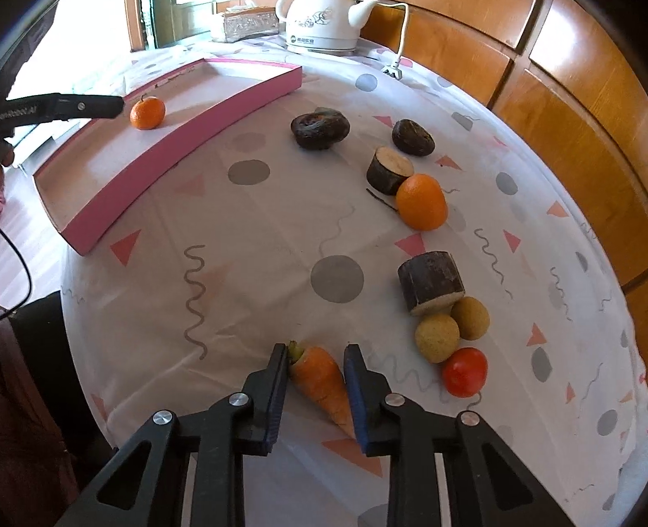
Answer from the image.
Query: Depth check: which is nearer the camera, the pink-rimmed tray seen at (189, 132) or the tomato seen at (464, 372)?
A: the tomato
B: the pink-rimmed tray
Result: A
Query: Measured from the camera, is the surface at (226, 393) farther than the surface at (361, 298)?
A: Yes
B: No
Result: B
Query: Work out how far the carrot seen at (321, 382) is from the camera's viewpoint.
A: 3 inches
B: 4 inches
Result: B
Query: For the log: distance between the carrot seen at (321, 382) and the tomato seen at (464, 372)?
A: 5 inches
B: 2 inches
C: 3 inches
Result: C
Query: Q: distance between the surface at (331, 218) and the pink-rimmed tray seen at (189, 132)?
A: 3 inches
B: 5 inches
Result: B
Query: Guess how far the surface at (324, 360) is from the lens.
A: 3 inches
B: 4 inches
C: 6 inches
D: 9 inches
Result: B
Query: The surface at (288, 130) vs the surface at (331, 218), which is nearer the lens?
A: the surface at (331, 218)
B: the surface at (288, 130)
Result: A
